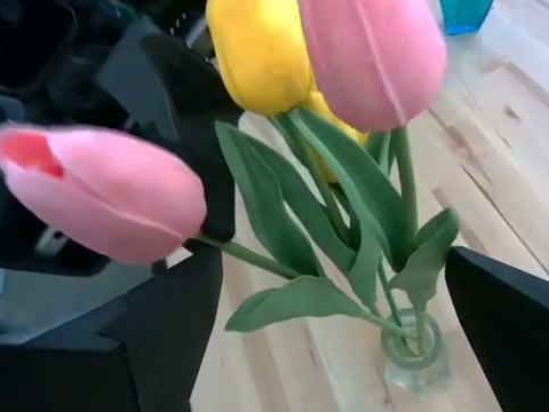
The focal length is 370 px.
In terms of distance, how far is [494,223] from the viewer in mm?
351

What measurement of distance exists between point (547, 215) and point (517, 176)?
50 millimetres

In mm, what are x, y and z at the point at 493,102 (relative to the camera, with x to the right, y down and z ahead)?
(259, -122, 414)

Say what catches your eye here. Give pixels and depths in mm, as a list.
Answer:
- bud (104, 195): 90 mm

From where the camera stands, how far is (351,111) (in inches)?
3.56

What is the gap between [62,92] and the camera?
164mm

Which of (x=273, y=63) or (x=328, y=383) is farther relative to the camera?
(x=328, y=383)

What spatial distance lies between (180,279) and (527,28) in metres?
0.56

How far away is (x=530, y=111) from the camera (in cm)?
39.1

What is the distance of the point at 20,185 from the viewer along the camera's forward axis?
8.2 cm

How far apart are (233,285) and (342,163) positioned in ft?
1.07

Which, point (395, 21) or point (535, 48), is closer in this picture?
point (395, 21)

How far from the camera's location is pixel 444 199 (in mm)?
382

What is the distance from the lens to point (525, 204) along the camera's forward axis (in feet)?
1.14

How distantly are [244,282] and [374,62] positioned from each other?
1.201 feet

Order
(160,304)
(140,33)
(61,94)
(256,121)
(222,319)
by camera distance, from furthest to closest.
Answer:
(256,121), (222,319), (61,94), (140,33), (160,304)

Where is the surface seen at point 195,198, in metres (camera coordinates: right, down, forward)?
(-0.021, -0.002, 0.102)

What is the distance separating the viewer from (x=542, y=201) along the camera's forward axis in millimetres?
343
